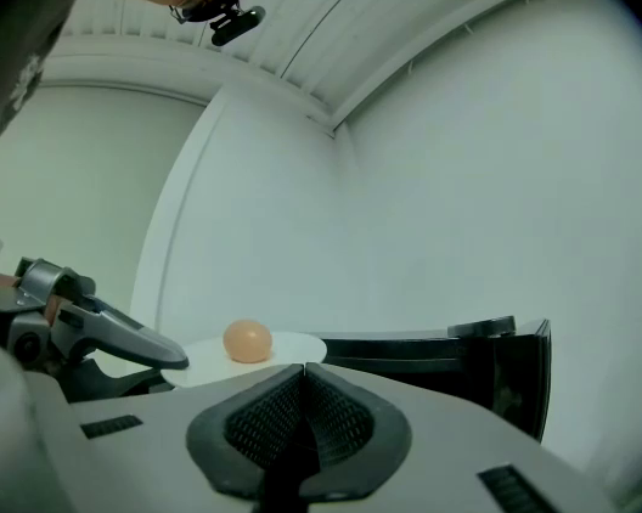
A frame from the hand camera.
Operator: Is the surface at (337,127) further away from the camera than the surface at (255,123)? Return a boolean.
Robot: true
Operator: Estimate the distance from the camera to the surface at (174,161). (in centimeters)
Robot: Looks like 86.0 cm.
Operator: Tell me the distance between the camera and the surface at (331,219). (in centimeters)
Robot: The depth is 118.5 cm.
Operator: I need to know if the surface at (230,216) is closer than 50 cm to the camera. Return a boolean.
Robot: false
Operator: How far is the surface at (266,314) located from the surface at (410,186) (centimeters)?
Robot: Straight line: 98.1 cm.
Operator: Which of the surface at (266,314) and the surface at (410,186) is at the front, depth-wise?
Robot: That's the surface at (266,314).
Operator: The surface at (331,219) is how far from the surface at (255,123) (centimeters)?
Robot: 86.6 cm
